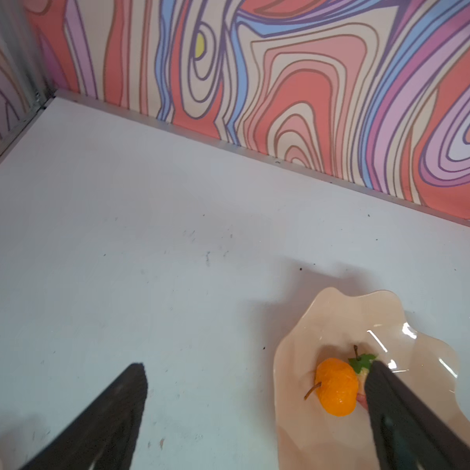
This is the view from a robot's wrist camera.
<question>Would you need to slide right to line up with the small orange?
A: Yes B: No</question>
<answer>A</answer>
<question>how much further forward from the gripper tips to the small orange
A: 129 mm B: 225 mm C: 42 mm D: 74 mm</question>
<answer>A</answer>
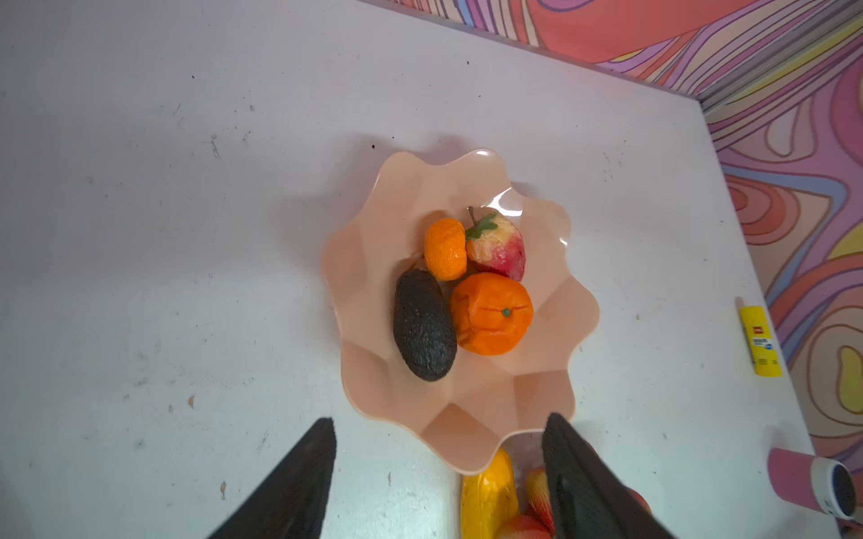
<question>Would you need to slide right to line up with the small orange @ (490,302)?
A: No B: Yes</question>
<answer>B</answer>
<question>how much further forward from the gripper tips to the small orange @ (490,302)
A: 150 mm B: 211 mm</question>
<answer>A</answer>
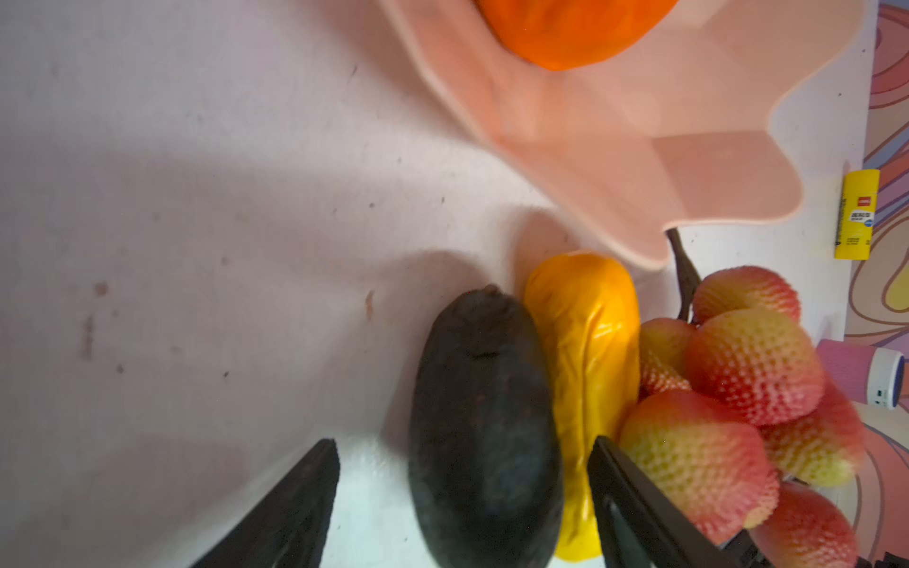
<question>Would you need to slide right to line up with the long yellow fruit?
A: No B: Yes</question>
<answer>B</answer>
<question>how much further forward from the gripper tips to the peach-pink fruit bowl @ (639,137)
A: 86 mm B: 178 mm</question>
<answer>A</answer>
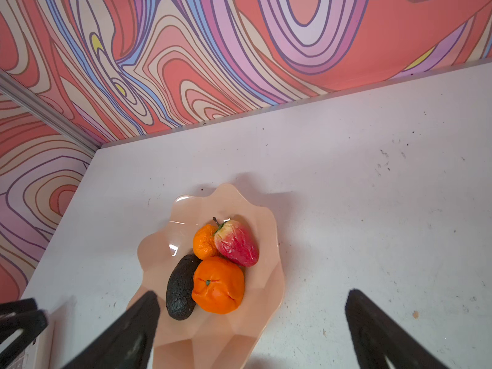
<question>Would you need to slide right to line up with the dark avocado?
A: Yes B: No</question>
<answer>B</answer>
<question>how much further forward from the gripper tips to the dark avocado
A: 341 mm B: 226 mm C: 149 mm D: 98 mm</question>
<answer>C</answer>
